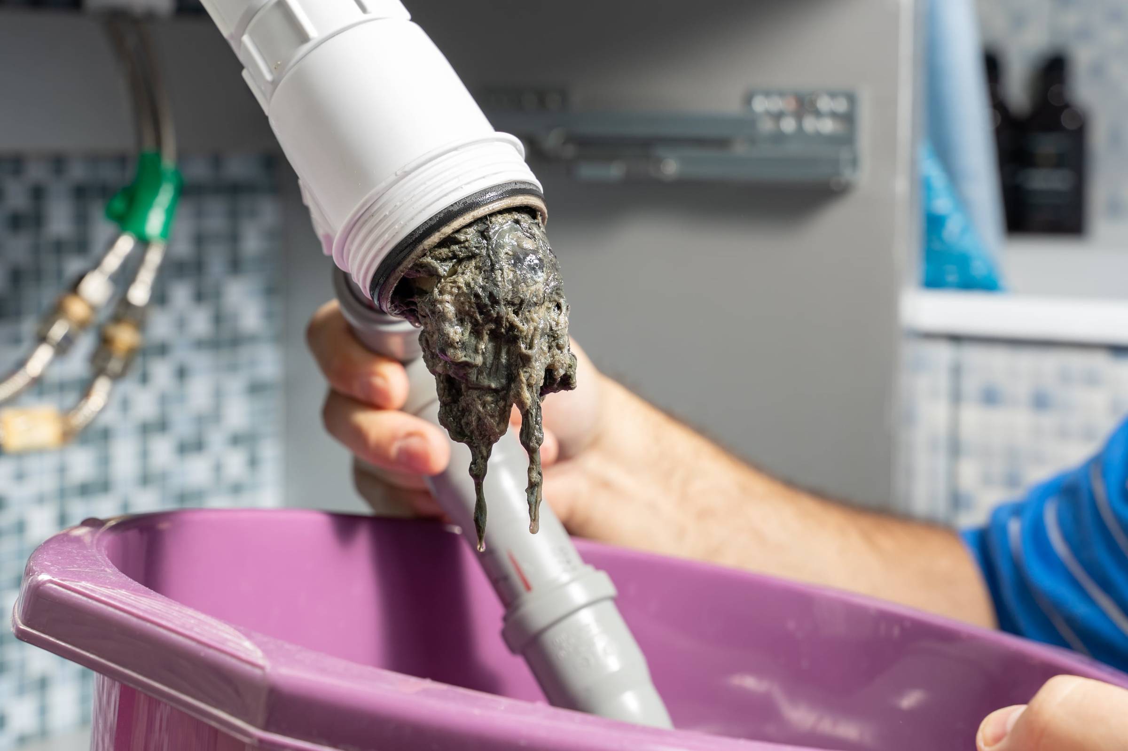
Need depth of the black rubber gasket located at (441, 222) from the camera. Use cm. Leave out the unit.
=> 56.6
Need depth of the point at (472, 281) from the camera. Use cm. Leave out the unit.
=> 56.8
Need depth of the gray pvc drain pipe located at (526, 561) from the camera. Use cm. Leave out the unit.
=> 69.6
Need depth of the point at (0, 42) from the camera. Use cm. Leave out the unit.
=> 95.0
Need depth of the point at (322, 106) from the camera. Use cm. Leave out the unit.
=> 57.7
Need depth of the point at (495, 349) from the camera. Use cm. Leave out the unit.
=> 57.4
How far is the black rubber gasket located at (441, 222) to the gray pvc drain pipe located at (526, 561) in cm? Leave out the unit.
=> 18.7
